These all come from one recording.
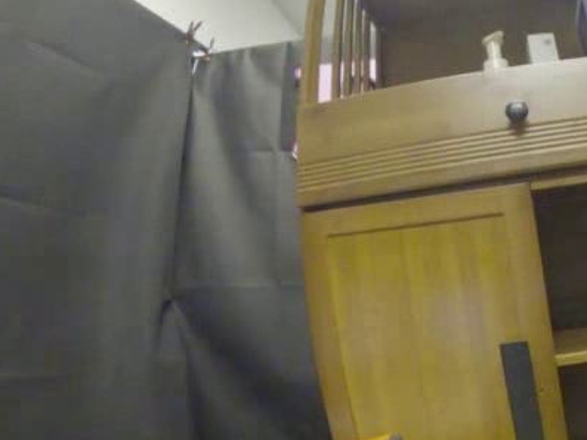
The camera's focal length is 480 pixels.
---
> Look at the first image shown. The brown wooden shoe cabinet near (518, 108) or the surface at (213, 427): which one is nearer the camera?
brown wooden shoe cabinet near (518, 108)
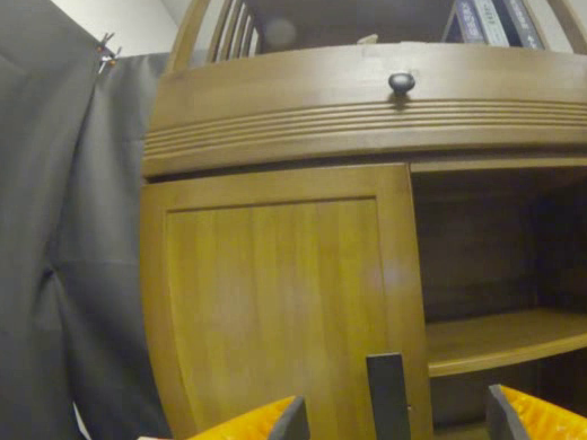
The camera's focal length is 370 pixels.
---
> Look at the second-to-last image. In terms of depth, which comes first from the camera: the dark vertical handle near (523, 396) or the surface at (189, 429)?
dark vertical handle near (523, 396)
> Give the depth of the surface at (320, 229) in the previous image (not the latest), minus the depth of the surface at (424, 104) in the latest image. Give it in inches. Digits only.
9.7
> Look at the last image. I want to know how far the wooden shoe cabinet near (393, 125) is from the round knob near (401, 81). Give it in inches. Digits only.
2.4
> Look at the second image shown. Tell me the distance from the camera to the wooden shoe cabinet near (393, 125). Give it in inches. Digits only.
15.2
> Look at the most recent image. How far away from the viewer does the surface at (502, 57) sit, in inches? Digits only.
14.8
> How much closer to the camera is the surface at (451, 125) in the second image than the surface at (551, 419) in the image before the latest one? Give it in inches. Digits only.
3.7
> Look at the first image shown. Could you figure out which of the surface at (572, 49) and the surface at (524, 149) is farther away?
surface at (572, 49)
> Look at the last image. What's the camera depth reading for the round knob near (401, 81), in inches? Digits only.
14.9
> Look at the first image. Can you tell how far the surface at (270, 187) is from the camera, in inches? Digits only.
57.6
